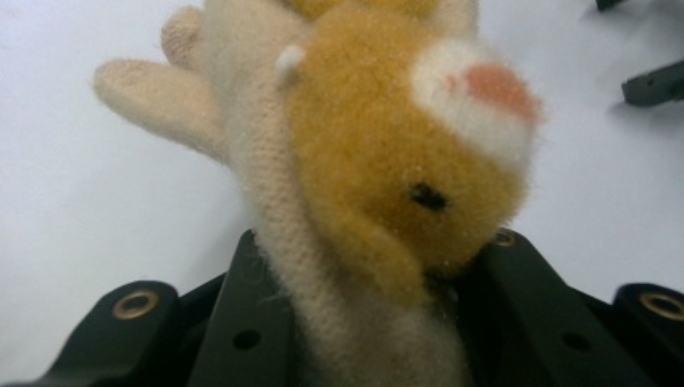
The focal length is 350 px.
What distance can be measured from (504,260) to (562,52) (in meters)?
0.212

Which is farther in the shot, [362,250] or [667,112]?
[667,112]

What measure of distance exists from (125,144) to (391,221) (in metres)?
0.201

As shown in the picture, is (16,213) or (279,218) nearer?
(279,218)

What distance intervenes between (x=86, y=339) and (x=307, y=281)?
0.035 m

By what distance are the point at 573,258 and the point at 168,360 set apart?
0.624 ft

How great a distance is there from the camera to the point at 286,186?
0.063 meters

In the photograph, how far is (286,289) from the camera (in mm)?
63

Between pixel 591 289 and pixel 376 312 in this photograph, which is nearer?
pixel 376 312

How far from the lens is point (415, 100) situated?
0.185 feet

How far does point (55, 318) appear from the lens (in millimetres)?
172

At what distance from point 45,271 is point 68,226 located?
0.97 inches

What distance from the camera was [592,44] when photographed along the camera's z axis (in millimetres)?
224

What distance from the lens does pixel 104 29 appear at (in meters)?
0.236

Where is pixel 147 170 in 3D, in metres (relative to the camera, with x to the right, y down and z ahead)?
(-0.111, -0.014, 0.199)

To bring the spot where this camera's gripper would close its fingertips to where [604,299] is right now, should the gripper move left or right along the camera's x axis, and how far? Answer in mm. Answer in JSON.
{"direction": "right", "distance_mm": 119}

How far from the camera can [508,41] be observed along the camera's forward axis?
0.224 meters

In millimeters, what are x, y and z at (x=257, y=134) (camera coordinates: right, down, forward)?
(-16, -11, 64)

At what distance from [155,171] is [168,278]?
0.203 feet

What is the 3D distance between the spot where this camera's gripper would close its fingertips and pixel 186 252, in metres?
0.119

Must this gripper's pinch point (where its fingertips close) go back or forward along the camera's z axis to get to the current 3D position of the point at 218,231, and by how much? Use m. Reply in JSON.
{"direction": "forward", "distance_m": 0.074}

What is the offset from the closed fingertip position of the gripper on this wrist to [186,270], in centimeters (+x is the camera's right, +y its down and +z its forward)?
(-9.0, 3.7, 6.7)

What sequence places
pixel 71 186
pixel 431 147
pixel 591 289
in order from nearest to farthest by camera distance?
pixel 431 147 < pixel 591 289 < pixel 71 186

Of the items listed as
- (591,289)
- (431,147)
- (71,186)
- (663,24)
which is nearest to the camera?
(431,147)

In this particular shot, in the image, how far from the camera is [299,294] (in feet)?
0.203

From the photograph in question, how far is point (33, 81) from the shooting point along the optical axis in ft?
0.731

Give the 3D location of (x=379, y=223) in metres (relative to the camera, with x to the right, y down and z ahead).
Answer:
(0.007, 0.005, 0.061)
